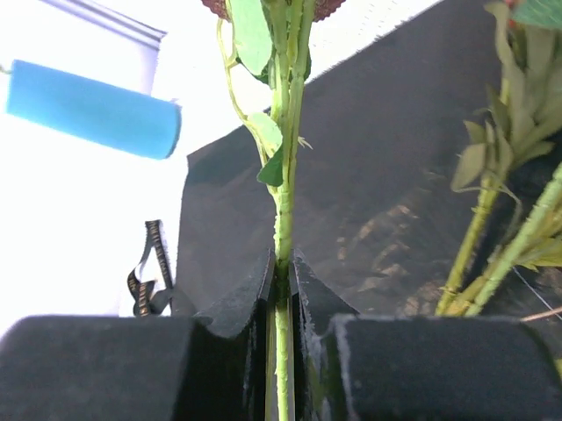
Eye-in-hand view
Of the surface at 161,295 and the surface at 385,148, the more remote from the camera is the surface at 161,295.
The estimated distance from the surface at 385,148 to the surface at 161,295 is 38.8 centimeters.
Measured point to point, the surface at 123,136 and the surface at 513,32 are 48.6 centimeters apart.
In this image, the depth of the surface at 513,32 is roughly 16.8 centimeters.
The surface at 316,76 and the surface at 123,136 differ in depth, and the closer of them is the surface at 316,76.
